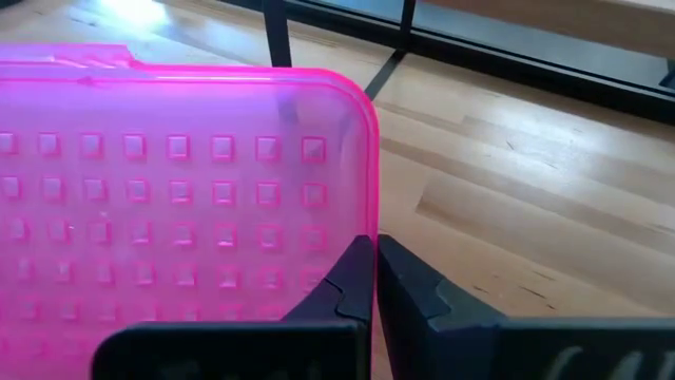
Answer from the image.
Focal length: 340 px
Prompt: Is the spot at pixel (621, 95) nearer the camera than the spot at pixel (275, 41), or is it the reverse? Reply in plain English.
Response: The spot at pixel (275, 41) is in front.

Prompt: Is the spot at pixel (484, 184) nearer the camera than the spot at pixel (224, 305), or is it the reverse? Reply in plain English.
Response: The spot at pixel (224, 305) is in front.

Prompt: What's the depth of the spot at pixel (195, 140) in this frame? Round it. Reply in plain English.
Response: It's about 13cm away.

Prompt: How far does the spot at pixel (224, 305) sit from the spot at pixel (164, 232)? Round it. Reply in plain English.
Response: approx 4cm

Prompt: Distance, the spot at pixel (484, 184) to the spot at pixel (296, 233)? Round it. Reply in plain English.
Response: Around 16cm, point to point.

